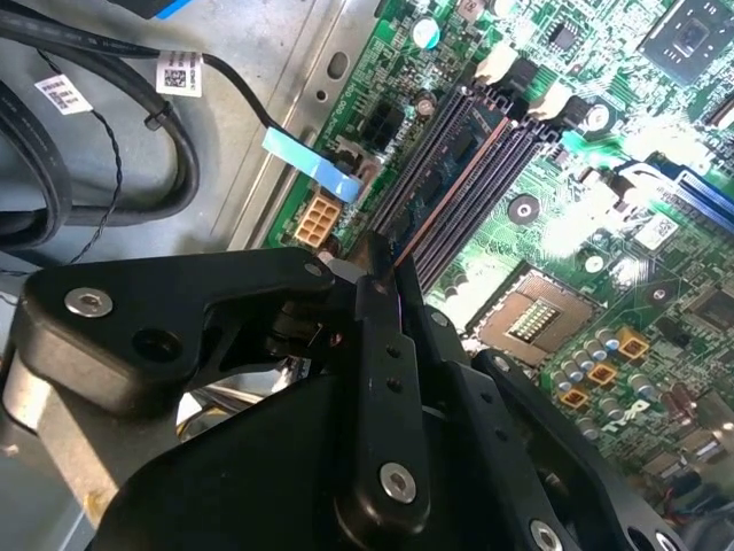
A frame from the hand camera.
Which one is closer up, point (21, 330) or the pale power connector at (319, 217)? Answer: point (21, 330)
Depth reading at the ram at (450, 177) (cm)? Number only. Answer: 16.0
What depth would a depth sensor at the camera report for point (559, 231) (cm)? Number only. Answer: 17.7
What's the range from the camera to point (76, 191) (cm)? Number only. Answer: 18.3
